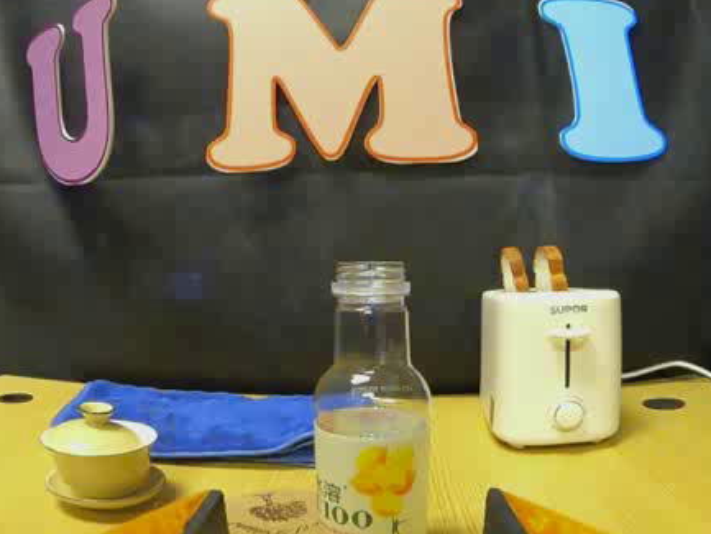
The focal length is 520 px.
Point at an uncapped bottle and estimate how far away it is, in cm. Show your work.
Location: (375, 432)
Edge pixels: (316, 424), (429, 424)
Size in the image = 429 - 316 = 113 px
Actual size: about 5.6 cm
Distance from the camera = focal length * actual size / size in the image = 520 * 5.6 / 113 = 25.8 cm
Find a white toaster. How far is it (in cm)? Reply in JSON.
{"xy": [554, 363], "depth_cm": 45.1}
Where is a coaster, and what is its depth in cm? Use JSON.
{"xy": [271, 516], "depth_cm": 32.8}
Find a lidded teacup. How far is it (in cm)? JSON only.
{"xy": [100, 459], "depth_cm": 30.1}
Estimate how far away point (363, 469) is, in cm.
23.9
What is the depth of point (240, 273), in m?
0.718
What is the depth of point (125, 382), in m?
0.737
